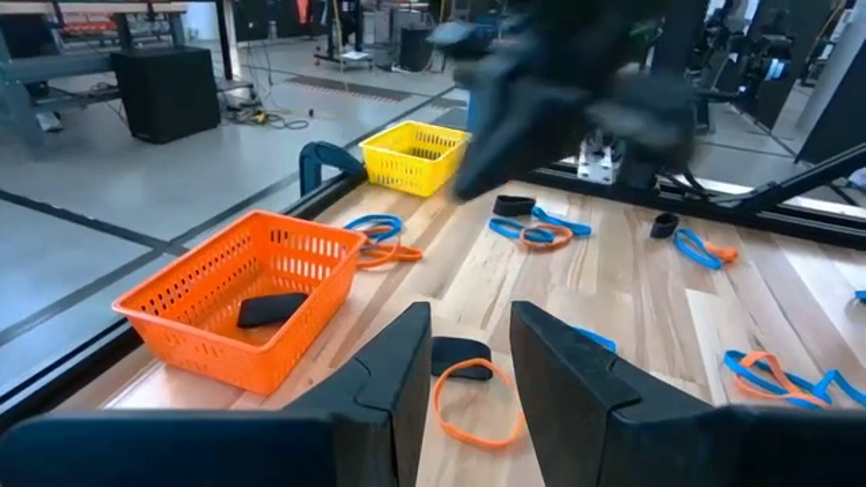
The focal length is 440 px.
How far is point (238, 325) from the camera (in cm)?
33.3
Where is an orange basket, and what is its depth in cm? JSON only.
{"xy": [278, 254], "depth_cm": 40.0}
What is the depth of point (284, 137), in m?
3.43
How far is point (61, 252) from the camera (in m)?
1.86
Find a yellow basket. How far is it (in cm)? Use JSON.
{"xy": [425, 144], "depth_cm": 69.8}
